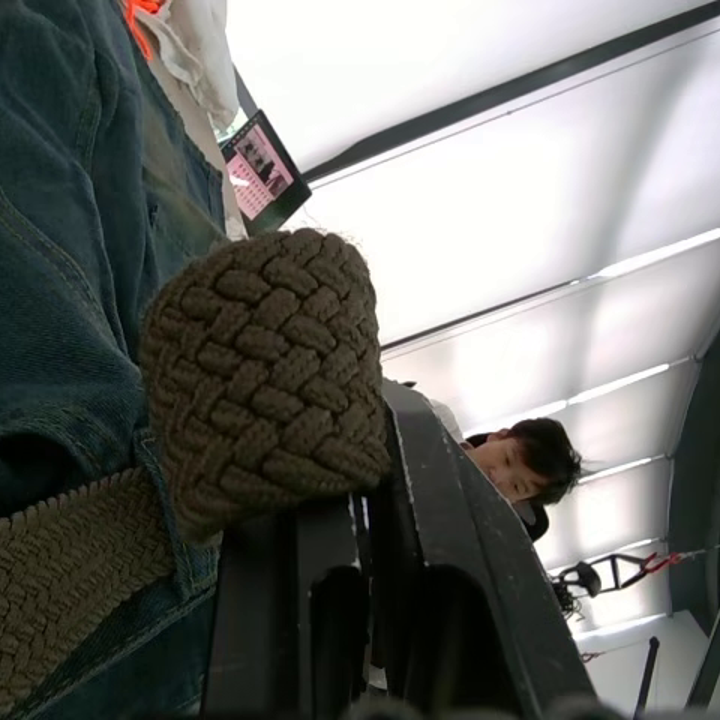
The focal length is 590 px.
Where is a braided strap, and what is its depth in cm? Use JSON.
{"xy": [261, 345], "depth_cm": 6.7}
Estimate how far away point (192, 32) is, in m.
0.64
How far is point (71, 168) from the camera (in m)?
0.27
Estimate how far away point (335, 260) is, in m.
0.08
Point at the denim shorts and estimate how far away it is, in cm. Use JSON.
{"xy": [18, 183], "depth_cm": 23.7}
